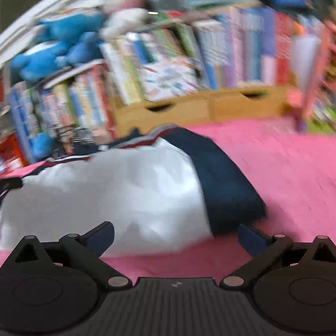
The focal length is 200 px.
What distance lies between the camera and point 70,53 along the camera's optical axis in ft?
1.486

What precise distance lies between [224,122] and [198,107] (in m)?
0.071

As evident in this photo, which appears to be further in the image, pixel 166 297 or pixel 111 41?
pixel 111 41

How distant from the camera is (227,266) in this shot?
0.454ft

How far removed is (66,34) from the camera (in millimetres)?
410

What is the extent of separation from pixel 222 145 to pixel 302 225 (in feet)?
0.713

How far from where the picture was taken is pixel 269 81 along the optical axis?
0.434m

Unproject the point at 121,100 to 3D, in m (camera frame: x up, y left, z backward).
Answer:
(0.191, 0.132, -0.524)

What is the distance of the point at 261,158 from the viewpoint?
0.277m

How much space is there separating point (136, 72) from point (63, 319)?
552 mm

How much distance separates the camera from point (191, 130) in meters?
0.447

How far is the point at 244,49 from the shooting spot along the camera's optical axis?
40.5cm

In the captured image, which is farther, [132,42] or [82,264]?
[132,42]

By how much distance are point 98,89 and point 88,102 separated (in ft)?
0.175

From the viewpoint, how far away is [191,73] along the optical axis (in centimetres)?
42.6

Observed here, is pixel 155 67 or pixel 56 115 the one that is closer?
pixel 155 67

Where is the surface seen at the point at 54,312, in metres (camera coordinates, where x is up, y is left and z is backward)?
(-0.038, 0.031, -0.036)

